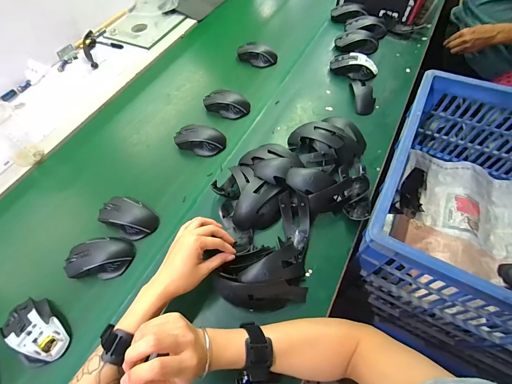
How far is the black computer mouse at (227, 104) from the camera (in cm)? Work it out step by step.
Edge pixels: (203, 98), (250, 111)
Physical span ≈ 12.2 cm
Apparent span = √((250 − 203)² + (111 − 98)²) = 49 px
Focal length ≈ 270 px
Depth = focal length × physical span / apparent span = 270 × 12.2 / 49 = 67.2 cm
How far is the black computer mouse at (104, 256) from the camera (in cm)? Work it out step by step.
Edge pixels: (66, 258), (133, 258)
Physical span ≈ 12.2 cm
Apparent span = 133 − 66 = 67 px
Depth = focal length × physical span / apparent span = 270 × 12.2 / 67 = 49.2 cm
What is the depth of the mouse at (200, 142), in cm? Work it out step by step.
Edge pixels: (176, 133), (225, 147)
Physical span ≈ 11.9 cm
Apparent span = √((225 − 176)² + (147 − 133)²) = 51 px
Depth = focal length × physical span / apparent span = 270 × 11.9 / 51 = 63.0 cm
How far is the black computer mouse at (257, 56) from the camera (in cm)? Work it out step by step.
Edge pixels: (237, 49), (277, 61)
Physical span ≈ 12.0 cm
Apparent span = √((277 − 237)² + (61 − 49)²) = 42 px
Depth = focal length × physical span / apparent span = 270 × 12.0 / 42 = 77.1 cm
